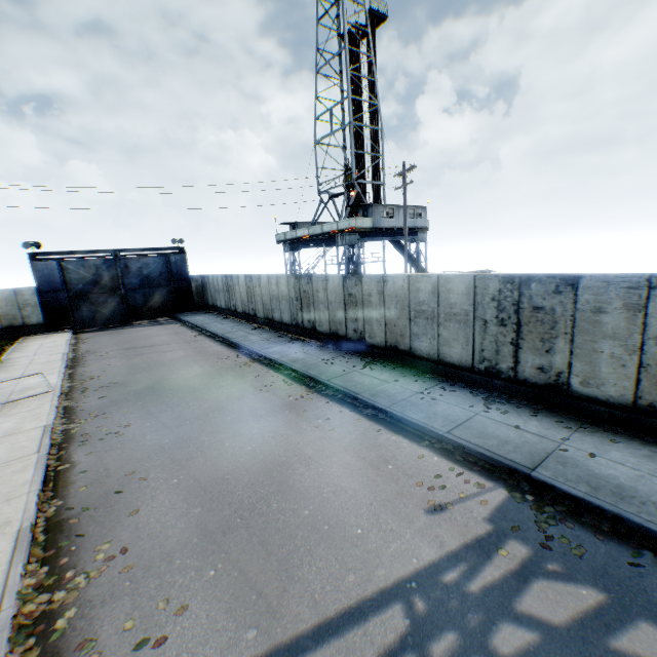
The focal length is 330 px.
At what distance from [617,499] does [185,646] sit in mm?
6692

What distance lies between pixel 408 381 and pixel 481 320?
3.02 metres

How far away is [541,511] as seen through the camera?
5500 mm

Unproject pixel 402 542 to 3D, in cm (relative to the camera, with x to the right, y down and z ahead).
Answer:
(116, 333, 511)

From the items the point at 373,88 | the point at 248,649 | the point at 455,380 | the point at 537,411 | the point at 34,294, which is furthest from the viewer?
the point at 373,88

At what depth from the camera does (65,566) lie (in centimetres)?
513

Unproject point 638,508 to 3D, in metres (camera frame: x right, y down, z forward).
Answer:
(4.88, 2.84, 5.18)

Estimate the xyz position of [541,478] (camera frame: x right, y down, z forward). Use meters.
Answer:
(3.88, 2.74, 5.99)

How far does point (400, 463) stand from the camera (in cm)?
702

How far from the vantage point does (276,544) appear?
206 inches

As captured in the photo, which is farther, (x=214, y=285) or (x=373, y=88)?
(x=373, y=88)

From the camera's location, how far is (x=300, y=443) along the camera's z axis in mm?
8039

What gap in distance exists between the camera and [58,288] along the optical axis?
25.7m

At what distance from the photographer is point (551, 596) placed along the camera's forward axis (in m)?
4.18

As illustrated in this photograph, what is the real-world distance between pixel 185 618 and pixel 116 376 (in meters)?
12.6

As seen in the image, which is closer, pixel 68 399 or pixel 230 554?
pixel 230 554

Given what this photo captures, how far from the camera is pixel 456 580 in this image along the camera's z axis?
4.47 metres

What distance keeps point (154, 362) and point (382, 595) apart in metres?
14.9

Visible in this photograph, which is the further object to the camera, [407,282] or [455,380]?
[407,282]

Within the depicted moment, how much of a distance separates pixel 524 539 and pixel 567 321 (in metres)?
5.14

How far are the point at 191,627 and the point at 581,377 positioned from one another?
892cm

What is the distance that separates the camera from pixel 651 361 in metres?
6.73

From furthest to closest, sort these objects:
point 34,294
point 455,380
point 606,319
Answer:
point 34,294 → point 455,380 → point 606,319
